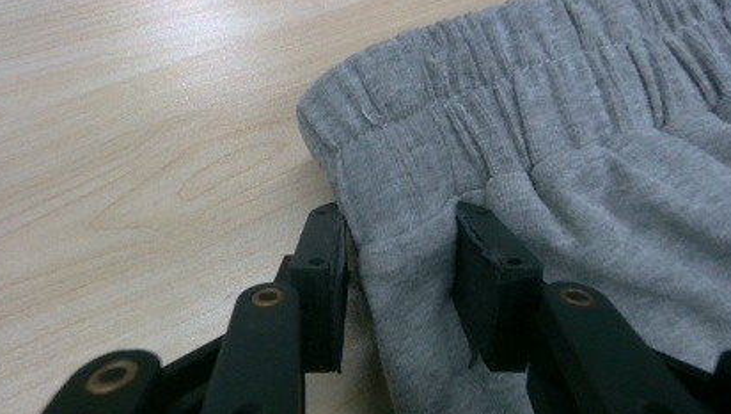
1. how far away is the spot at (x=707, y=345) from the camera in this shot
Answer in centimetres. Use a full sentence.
The camera is separated from the spot at (x=707, y=345) by 8.5 cm.
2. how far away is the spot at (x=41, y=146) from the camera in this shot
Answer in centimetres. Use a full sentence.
The camera is separated from the spot at (x=41, y=146) by 12.5 cm.
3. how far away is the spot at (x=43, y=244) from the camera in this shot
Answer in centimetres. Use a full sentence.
The camera is separated from the spot at (x=43, y=244) by 11.4 cm.
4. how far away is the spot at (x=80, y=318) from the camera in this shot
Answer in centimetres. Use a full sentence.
The camera is separated from the spot at (x=80, y=318) by 10.7 cm.
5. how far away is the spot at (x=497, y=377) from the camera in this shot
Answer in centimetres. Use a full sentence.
The camera is separated from the spot at (x=497, y=377) by 8.1 cm.
